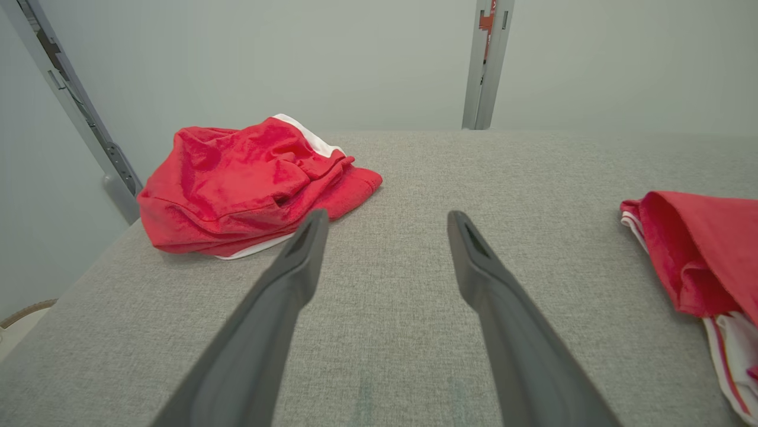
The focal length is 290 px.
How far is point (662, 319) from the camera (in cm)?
17.5
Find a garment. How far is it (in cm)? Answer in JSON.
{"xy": [240, 181], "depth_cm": 24.4}
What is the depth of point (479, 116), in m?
0.726
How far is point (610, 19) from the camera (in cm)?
58.4
